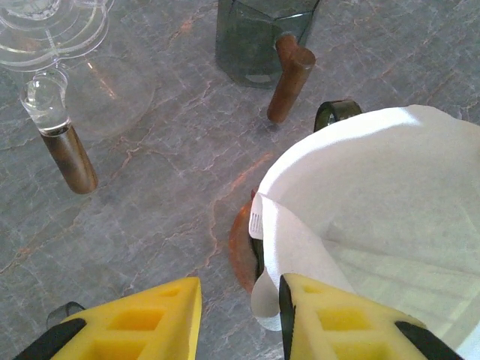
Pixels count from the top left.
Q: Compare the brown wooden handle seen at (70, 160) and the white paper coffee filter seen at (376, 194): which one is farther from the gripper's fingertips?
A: brown wooden handle
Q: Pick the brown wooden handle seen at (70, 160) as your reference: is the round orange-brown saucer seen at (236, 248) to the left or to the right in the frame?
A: right
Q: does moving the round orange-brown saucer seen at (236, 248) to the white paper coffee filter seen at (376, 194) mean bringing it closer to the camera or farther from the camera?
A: closer
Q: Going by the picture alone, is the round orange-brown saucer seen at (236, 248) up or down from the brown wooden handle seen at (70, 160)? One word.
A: down
